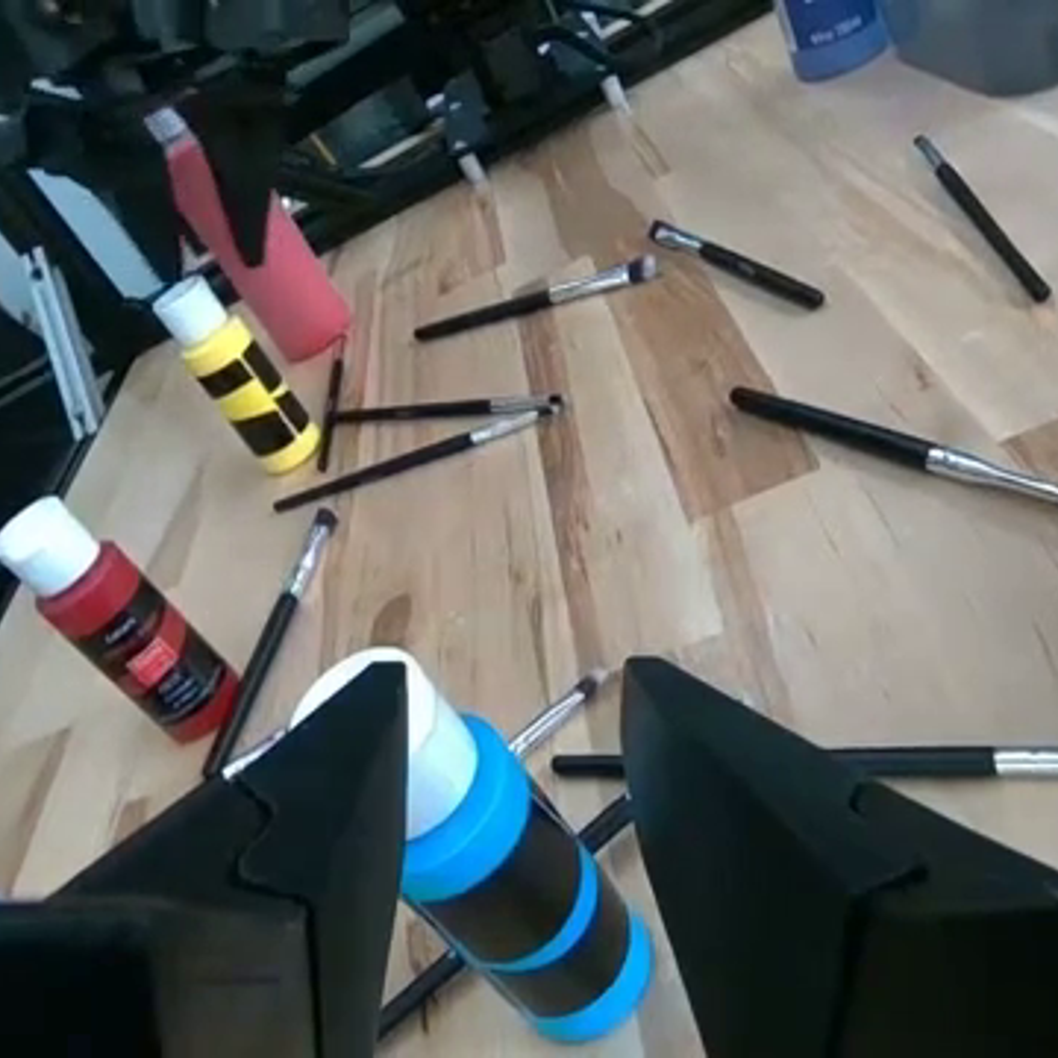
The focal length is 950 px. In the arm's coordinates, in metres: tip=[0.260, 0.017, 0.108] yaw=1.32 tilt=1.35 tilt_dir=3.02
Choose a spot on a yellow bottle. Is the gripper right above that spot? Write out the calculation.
Yellow bottle: at (230, 365)
Where the gripper would land: below the picture
Error right in the picture ≈ -0.150 m
Error up in the picture ≈ 0.322 m
Picture right, in the arm's axes = (cos(yaw), sin(yaw)) = (cos(1.32), sin(1.32)) = (0.248, 0.969)
Picture up, in the arm's axes = (-sin(yaw), cos(yaw)) = (-0.969, 0.248)
Move = error right × picture right + error up × picture up = -0.150 × (0.248, 0.969) + 0.322 × (-0.969, 0.248) = (-0.349, -0.065) m
New position = tip + move = (0.260, 0.017) + (-0.349, -0.065) = (-0.089, -0.048) m
Length of the move = √((-0.349)² + (-0.065)²) = 0.355 m
Lined up (within 0.02 m)? 0.355 ≥ 0.02, so no
